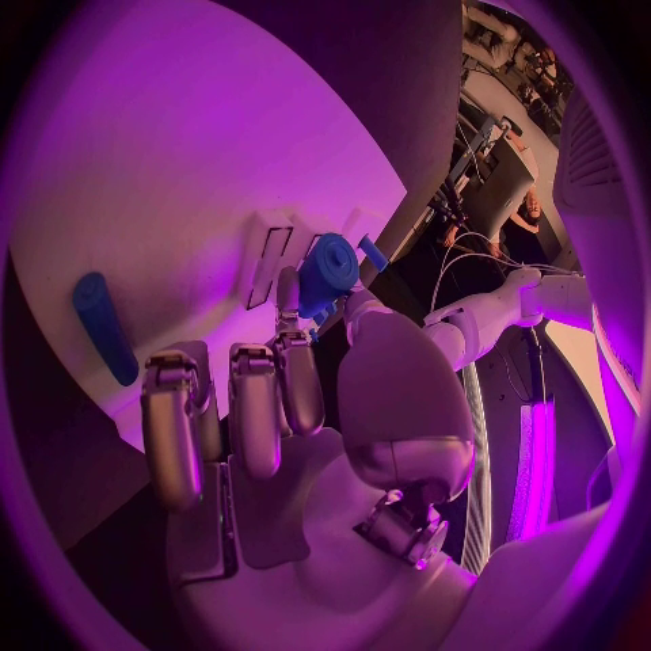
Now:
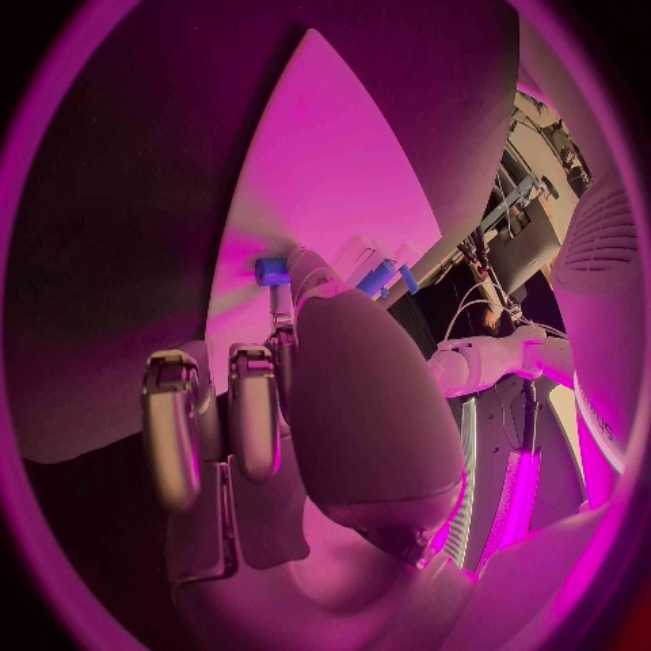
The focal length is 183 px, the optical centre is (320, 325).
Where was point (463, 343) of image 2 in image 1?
[453, 310]
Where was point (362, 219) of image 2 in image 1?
[249, 184]
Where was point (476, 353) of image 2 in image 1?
[470, 317]
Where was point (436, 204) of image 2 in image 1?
[386, 142]
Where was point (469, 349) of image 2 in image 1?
[461, 314]
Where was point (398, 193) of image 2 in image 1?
[304, 123]
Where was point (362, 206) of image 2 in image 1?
[235, 163]
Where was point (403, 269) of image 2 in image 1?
[364, 243]
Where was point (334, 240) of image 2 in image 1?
[213, 237]
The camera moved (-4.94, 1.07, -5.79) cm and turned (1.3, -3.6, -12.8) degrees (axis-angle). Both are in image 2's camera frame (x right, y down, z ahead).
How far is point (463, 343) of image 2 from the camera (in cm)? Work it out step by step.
In image 1: (453, 310)
Lens distortion: too large to triangulate
Depth ≈ 36.1 cm
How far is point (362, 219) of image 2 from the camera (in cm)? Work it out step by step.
In image 1: (249, 184)
Lens distortion: too large to triangulate
Depth ≈ 13.3 cm
